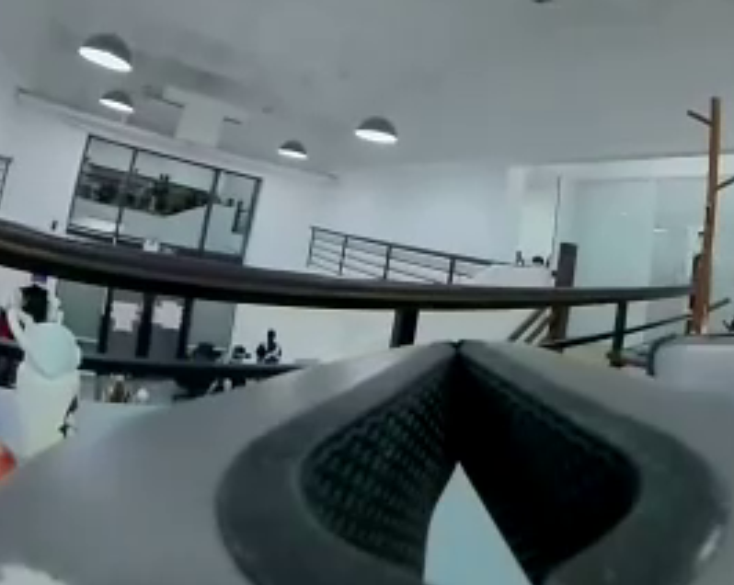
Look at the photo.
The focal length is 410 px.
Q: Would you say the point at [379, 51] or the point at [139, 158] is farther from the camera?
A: The point at [139, 158].
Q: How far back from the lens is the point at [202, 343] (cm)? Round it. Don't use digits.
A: Eight hundred twenty-eight centimetres.
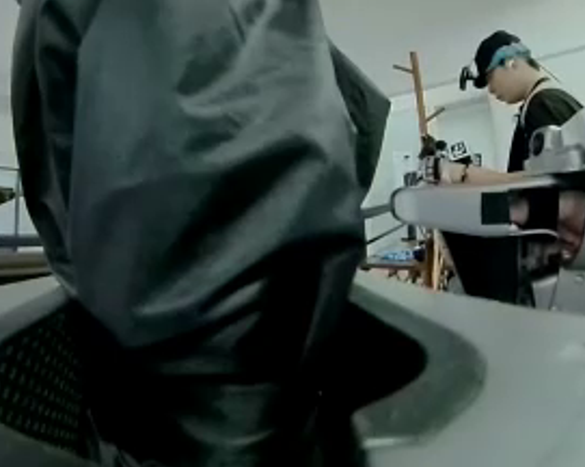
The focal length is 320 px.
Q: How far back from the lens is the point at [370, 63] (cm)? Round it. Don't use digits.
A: Three hundred eighty-one centimetres.
